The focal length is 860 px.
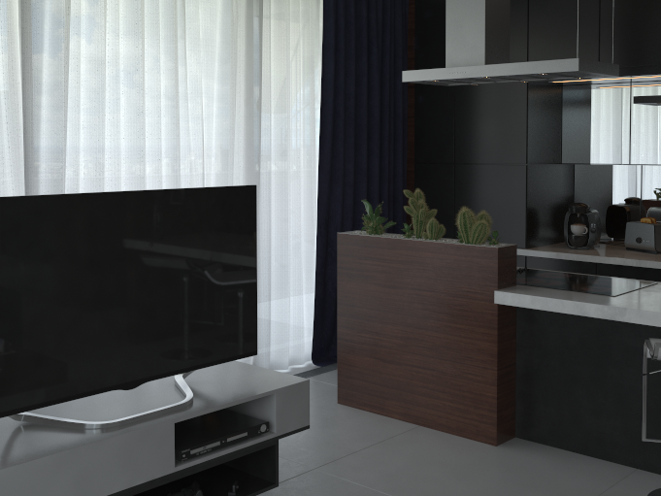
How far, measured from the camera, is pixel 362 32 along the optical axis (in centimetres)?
580

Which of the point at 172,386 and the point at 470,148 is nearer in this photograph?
the point at 172,386

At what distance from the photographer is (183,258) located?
3258mm

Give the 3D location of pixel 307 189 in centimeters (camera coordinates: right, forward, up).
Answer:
(-15, 563, 38)

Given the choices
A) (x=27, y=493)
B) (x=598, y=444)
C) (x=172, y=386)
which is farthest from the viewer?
(x=598, y=444)

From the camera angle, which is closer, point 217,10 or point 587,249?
point 217,10

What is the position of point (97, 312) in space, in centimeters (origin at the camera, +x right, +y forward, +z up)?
(-81, 300, -22)

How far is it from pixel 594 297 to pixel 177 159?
92.3 inches

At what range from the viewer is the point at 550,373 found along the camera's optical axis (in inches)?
164

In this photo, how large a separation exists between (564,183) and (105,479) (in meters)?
4.17

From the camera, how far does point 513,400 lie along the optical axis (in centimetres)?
431

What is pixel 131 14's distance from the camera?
451cm

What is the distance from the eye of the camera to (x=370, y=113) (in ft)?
19.6

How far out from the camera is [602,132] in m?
5.77

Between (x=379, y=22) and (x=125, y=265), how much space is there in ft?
11.4

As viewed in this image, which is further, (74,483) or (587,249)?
(587,249)

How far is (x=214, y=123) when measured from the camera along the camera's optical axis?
199 inches

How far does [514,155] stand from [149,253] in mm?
3245

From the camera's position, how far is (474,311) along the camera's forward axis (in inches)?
166

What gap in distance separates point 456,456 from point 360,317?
97cm

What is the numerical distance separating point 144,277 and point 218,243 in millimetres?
364

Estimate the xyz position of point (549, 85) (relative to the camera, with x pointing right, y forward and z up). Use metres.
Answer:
(1.50, 5.80, 1.11)

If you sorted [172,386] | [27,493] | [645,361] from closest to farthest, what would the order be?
1. [27,493]
2. [172,386]
3. [645,361]
